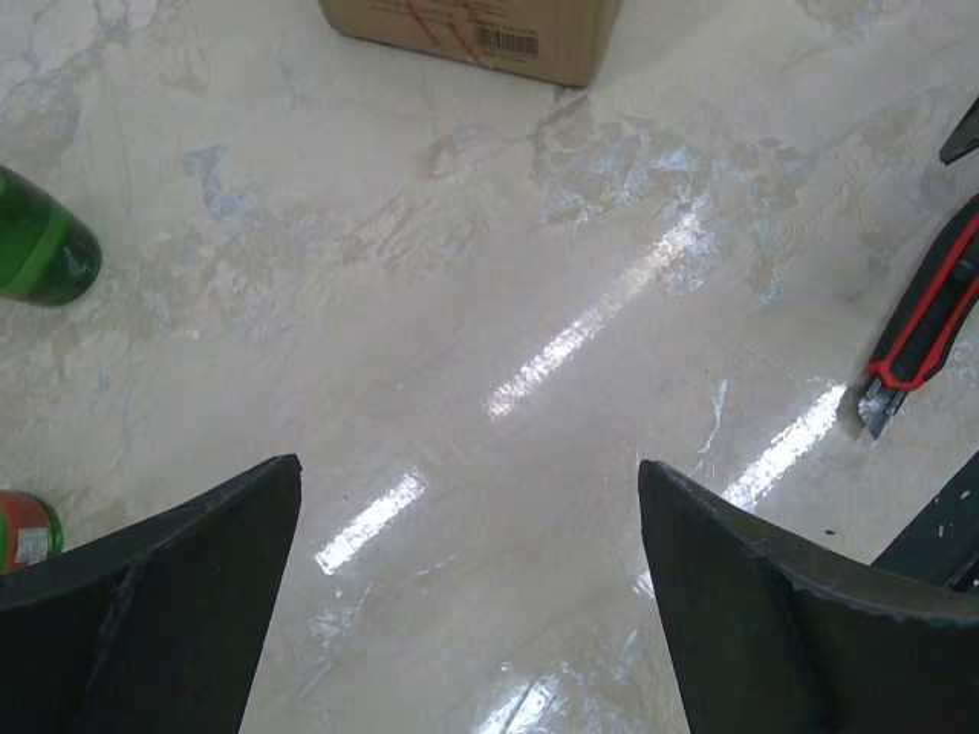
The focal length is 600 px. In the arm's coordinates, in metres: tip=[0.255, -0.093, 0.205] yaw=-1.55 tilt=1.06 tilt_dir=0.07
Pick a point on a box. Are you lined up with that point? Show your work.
Box: at (542, 38)
Where the gripper would land if lowered straight down: (509, 490)
Gap right in the image ≈ 0.023 m
Gap up in the image ≈ 0.256 m
Image right, in the arm's axes = (cos(yaw), sin(yaw)) = (cos(-1.55), sin(-1.55)) = (0.021, -1.000)
Image up, in the arm's axes = (-sin(yaw), cos(yaw)) = (1.000, 0.021)
Move = gap right × image right + gap up × image up = 0.023 × (0.021, -1.000) + 0.256 × (1.000, 0.021) = (0.256, -0.018) m
Target = tip + move = (0.255, -0.093) + (0.256, -0.018) = (0.511, -0.111) m
Length of the move = √(0.256² + (-0.018)²) = 0.257 m
Lined up (within 0.02 m)? 0.257 ≥ 0.02, so no
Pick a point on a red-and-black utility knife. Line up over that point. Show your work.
Red-and-black utility knife: at (912, 350)
Where the gripper would land if lowered straight down: (509, 490)
Gap right in the image ≈ 0.224 m
Gap up in the image ≈ 0.073 m
Image right, in the arm's axes = (cos(yaw), sin(yaw)) = (cos(-1.55), sin(-1.55)) = (0.021, -1.000)
Image up, in the arm's axes = (-sin(yaw), cos(yaw)) = (1.000, 0.021)
Move = gap right × image right + gap up × image up = 0.224 × (0.021, -1.000) + 0.073 × (1.000, 0.021) = (0.078, -0.222) m
Target = tip + move = (0.255, -0.093) + (0.078, -0.222) = (0.333, -0.315) m
Length of the move = √(0.078² + (-0.222)²) = 0.235 m
Lined up before the move (within 0.02 m)? 0.235 ≥ 0.02, so no
